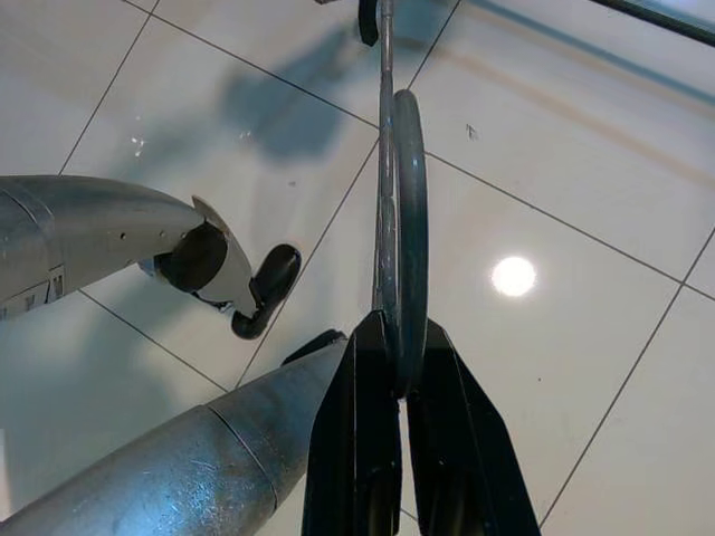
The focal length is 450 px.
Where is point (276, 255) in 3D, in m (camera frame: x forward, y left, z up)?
(0.783, 0.142, 0.011)

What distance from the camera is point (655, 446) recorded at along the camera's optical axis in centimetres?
70.1

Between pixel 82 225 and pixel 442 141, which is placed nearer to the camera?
pixel 82 225

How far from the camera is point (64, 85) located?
0.920 meters

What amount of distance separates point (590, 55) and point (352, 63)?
40.6 centimetres

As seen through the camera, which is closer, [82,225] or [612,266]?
[82,225]

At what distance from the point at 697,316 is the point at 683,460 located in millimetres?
222

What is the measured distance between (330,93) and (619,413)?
728 millimetres

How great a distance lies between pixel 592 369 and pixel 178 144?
841 millimetres

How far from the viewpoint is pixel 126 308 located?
84.6cm

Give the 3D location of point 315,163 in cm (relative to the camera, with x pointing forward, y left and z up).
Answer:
(82.0, 7.8, 17.7)

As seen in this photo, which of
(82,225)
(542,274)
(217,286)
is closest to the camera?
(82,225)

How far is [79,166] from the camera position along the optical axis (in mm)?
903

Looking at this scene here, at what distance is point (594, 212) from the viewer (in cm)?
74.3

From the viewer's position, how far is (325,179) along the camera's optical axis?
81.3cm

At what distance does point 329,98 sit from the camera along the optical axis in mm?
828

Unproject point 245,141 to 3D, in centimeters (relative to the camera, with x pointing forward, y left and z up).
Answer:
(85.0, 21.3, 22.6)

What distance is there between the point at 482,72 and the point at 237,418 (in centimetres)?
73.2

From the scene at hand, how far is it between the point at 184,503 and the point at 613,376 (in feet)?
2.325

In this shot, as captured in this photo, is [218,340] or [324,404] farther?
[218,340]

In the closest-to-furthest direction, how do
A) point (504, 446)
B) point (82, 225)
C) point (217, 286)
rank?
point (504, 446), point (82, 225), point (217, 286)

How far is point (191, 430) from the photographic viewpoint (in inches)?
9.39

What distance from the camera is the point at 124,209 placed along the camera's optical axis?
38.6cm
